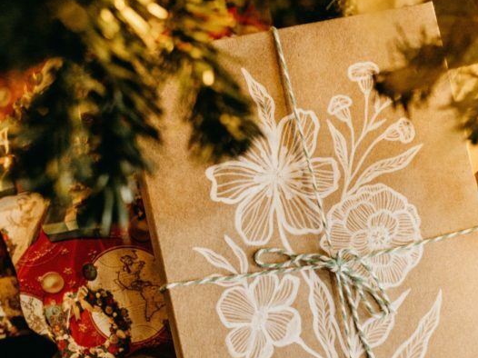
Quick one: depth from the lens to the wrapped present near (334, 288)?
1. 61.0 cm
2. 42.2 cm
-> 2. 42.2 cm
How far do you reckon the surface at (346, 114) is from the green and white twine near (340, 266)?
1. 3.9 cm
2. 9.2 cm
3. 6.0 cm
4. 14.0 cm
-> 2. 9.2 cm
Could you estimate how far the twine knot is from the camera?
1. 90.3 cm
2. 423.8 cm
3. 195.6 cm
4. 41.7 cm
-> 4. 41.7 cm
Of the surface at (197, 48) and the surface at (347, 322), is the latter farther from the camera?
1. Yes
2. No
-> 1. Yes
